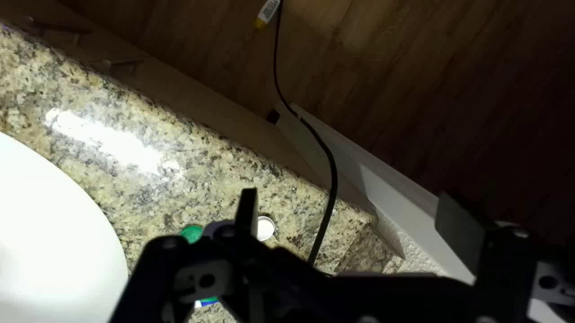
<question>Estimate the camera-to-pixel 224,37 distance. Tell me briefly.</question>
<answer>From the viewpoint of this photo, pixel 224,37 is 117.4 centimeters away.</answer>
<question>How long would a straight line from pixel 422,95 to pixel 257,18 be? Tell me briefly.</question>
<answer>Measured point to point, pixel 422,95 and pixel 257,18 are 73.6 centimeters apart.</answer>
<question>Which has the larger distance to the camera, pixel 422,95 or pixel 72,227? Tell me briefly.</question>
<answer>Measured from the camera, the farther of pixel 422,95 and pixel 72,227 is pixel 422,95.</answer>
